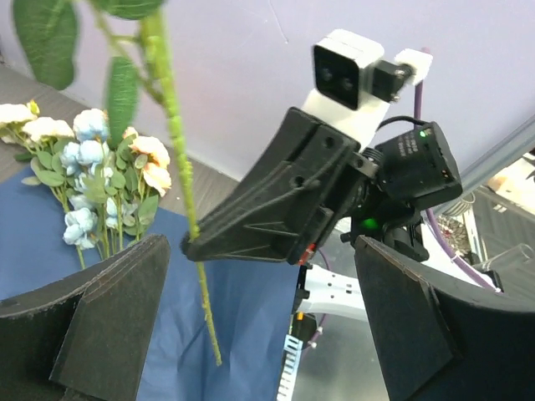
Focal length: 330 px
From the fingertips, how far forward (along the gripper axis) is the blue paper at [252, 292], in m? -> approx. 0.123m
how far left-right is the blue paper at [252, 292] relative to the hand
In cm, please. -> left: 1.9cm
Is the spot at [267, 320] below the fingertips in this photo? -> yes
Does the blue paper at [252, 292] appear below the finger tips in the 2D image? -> yes
